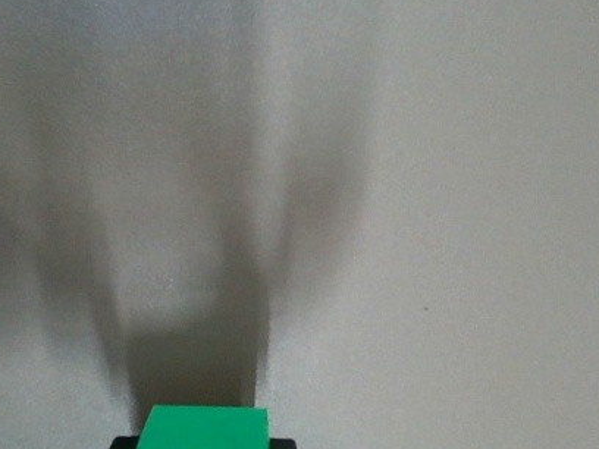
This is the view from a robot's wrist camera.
Query: Has the spot at pixel (72, 313) got more than 25 cm of space between it and the camera?
Result: no
Query: Do you think the spot at pixel (50, 173) or the spot at pixel (524, 235) is closer to the camera?
Result: spot at pixel (50, 173)
Query: The spot at pixel (398, 446): more than 48 cm from the lens or not?
Result: no
Query: Let me know the depth of the spot at pixel (0, 410). (in centimeters)
Result: 16.7
